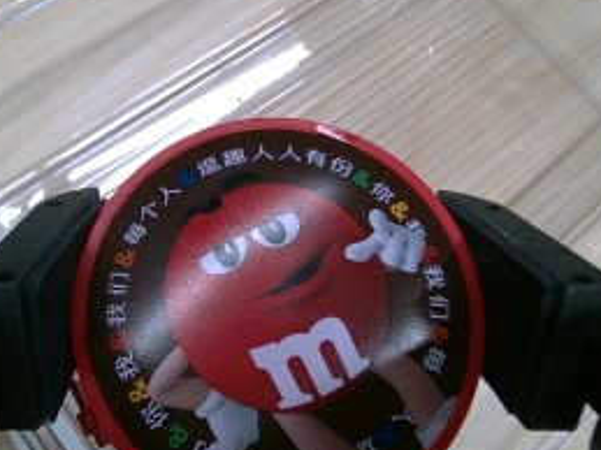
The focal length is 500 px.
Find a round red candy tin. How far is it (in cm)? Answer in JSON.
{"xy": [277, 328], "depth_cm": 8.0}
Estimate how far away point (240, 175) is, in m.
0.09
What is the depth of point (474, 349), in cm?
8.0
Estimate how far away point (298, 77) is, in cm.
21.7
